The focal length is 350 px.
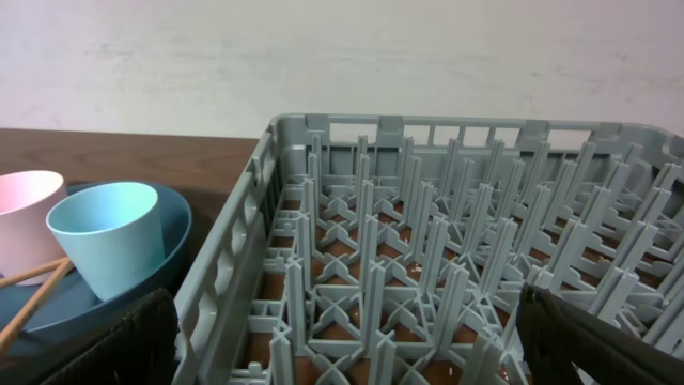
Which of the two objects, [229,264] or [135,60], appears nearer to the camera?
[229,264]

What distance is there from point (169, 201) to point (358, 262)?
8.09 inches

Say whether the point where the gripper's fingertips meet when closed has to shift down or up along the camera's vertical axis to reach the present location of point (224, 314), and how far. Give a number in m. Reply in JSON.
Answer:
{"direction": "down", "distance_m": 0.046}

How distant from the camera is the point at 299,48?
53.2cm

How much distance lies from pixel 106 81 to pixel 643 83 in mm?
854

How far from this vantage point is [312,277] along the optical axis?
11.91 inches

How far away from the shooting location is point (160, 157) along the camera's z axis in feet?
1.780

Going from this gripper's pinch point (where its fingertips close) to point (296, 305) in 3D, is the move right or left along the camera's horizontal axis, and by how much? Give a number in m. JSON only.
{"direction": "left", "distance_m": 0.030}

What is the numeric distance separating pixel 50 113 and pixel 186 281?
25.05 inches

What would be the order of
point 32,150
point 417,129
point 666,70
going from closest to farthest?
point 417,129, point 666,70, point 32,150

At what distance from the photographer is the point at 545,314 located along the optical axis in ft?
0.256

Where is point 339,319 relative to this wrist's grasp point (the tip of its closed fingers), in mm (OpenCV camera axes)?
(1, 66, 178)

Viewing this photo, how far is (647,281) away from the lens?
1.079 feet

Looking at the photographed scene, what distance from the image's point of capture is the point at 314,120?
428mm

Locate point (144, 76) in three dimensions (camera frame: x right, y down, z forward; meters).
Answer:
(-0.321, -0.190, 0.570)

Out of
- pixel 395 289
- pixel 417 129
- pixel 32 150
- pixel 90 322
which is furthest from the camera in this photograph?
pixel 32 150

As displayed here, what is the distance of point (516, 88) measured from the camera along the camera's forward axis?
0.534 m

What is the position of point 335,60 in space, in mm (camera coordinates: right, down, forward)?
(-6, -202, 536)

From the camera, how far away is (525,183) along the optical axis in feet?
1.400

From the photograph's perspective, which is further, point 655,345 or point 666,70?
point 666,70

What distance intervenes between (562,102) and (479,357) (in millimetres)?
469

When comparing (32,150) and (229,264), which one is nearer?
(229,264)

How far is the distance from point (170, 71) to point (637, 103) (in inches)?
29.11

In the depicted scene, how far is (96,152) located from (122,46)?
0.175 meters

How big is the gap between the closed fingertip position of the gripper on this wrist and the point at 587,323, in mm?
57

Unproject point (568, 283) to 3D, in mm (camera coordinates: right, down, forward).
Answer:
(216, 87, 323)

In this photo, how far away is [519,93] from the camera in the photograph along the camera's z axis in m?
0.537
